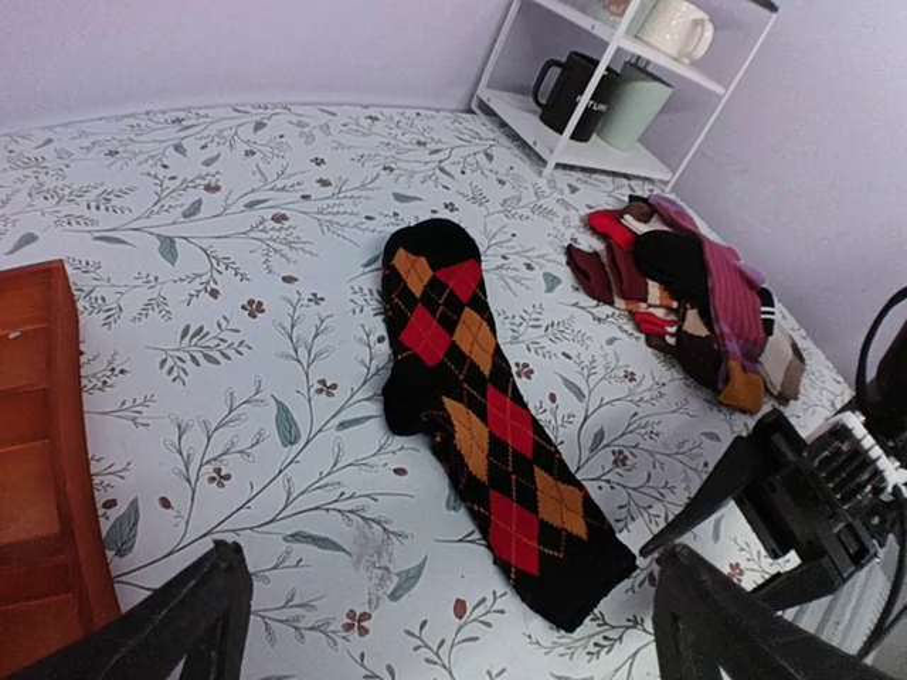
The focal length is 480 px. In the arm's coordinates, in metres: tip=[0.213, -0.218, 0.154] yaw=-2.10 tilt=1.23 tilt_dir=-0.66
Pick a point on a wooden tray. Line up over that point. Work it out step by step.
Wooden tray: pixel (61, 594)
Going straight down, the gripper lands at: (346, 644)
Error right in the image ≈ -0.141 m
Error up in the image ≈ -0.011 m (measured parallel to the ground, though from here the point appears above the landing spot)
Image right, in the arm's axes = (cos(yaw), sin(yaw)) = (cos(-2.10), sin(-2.10)) = (-0.505, -0.863)
Image up, in the arm's axes = (-sin(yaw), cos(yaw)) = (0.863, -0.505)
Move = error right × image right + error up × image up = -0.141 × (-0.505, -0.863) + (-0.011) × (0.863, -0.505) = (0.062, 0.127) m
Goal = tip + move = (0.213, -0.218) + (0.062, 0.127) = (0.275, -0.091) m
Length of the move = √(0.062² + 0.127²) = 0.141 m
Lined up before moving (within 0.02 m)? 0.141 ≥ 0.02, so no
